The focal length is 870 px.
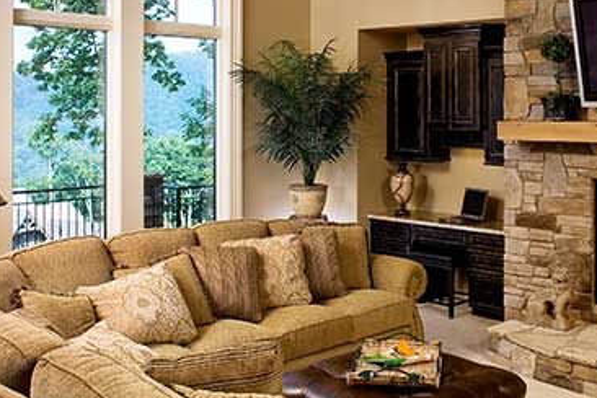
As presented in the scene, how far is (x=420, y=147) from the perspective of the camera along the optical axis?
7620mm

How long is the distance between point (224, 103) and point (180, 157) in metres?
0.61

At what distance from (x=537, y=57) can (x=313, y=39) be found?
2540 mm

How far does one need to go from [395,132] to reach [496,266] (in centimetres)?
171

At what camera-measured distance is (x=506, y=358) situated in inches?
220

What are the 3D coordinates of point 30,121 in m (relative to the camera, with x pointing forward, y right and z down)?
(6.31, -1.85, -0.53)

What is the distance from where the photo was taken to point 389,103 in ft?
25.8

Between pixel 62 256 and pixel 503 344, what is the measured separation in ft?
9.21

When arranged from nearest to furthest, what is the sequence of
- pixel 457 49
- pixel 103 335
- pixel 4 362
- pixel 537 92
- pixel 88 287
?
pixel 4 362, pixel 103 335, pixel 88 287, pixel 537 92, pixel 457 49

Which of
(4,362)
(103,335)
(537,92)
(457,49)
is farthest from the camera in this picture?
(457,49)

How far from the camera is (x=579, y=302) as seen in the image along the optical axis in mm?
5818

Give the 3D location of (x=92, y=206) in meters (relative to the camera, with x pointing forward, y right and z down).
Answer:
(6.67, -1.53, 0.06)

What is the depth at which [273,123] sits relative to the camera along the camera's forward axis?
24.3ft

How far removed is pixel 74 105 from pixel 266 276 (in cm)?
229

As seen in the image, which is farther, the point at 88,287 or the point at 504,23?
the point at 504,23

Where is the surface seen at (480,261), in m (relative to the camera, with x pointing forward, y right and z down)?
(6.81, 1.44, 0.50)

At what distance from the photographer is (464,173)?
24.9 feet

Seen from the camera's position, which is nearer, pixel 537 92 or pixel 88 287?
pixel 88 287

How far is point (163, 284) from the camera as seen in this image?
4.55 metres

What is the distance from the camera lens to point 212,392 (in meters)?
2.53

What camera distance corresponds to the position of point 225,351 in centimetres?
265

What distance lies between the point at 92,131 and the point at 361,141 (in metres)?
2.35
